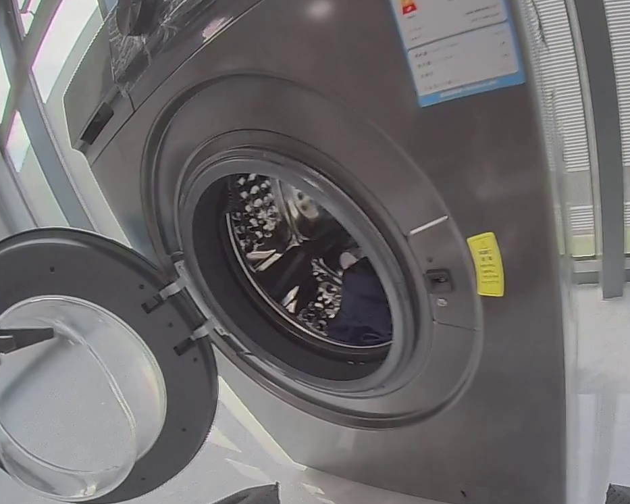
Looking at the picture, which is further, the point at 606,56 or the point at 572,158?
the point at 572,158

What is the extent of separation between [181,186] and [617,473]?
767 mm

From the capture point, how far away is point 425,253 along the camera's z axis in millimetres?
271

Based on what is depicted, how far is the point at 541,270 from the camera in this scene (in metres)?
0.21

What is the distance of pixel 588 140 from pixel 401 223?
0.70 meters

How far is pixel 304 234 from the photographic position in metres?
0.77

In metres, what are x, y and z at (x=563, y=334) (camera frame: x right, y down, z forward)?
(0.191, 0.061, 0.221)

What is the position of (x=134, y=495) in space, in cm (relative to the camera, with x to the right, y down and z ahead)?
(-34.9, 39.6, 52.4)

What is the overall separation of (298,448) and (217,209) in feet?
1.60

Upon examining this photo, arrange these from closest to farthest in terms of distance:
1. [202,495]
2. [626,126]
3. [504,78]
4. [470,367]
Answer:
[504,78] → [470,367] → [626,126] → [202,495]

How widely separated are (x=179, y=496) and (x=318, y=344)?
690 millimetres

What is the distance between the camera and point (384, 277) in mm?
302

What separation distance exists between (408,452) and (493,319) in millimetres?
302

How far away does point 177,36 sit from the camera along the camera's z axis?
0.30 meters

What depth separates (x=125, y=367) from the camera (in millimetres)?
469

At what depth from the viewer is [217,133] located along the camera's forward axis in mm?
345

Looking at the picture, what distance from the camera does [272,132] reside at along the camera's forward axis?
30.6 centimetres

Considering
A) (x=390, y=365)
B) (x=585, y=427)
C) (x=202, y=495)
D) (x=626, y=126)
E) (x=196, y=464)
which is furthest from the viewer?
(x=196, y=464)

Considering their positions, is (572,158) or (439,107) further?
(572,158)

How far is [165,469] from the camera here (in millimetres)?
531

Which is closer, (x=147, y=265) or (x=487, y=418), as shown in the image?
(x=487, y=418)

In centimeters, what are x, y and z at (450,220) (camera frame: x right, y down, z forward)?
(9.5, -2.5, 24.0)

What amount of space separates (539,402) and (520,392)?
0.02 meters
